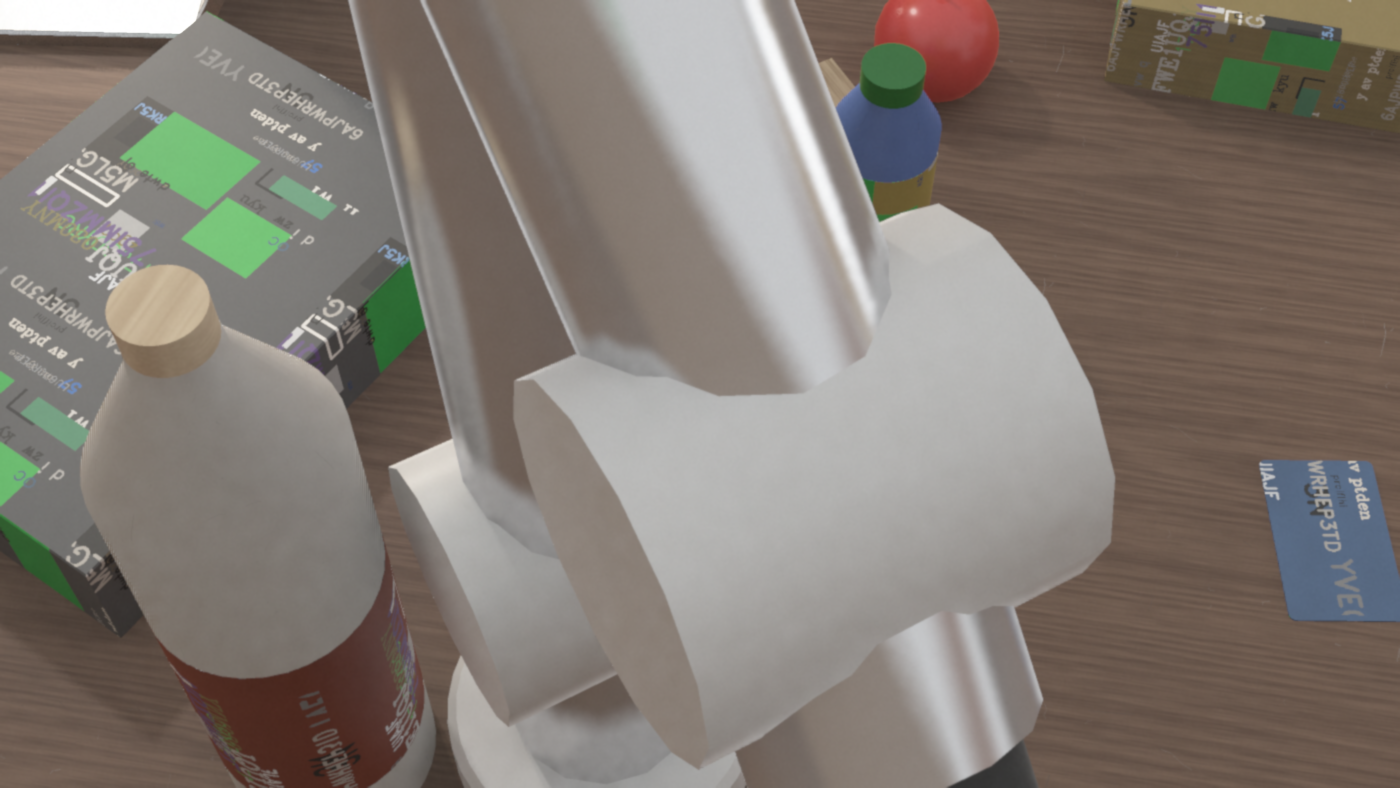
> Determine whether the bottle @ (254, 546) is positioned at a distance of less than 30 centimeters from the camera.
Nope.
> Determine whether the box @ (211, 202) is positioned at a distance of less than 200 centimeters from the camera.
Yep.
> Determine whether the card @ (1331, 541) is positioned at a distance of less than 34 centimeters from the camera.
Nope.
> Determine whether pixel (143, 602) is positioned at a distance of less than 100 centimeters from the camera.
Yep.
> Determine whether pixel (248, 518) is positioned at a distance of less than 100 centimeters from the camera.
Yep.
